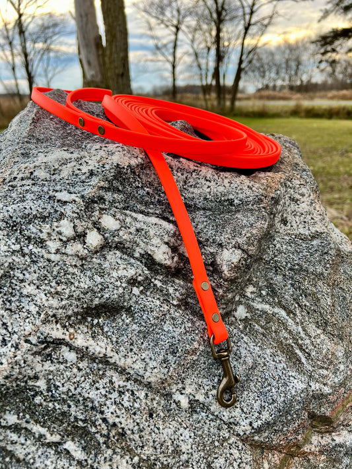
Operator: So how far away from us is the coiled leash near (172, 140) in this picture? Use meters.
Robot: about 0.423 m
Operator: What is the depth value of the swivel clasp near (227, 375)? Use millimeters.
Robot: about 408 mm
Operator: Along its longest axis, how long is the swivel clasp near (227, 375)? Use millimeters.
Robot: about 72 mm
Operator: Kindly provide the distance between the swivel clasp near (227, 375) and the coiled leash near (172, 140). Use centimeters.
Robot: about 23.8 cm
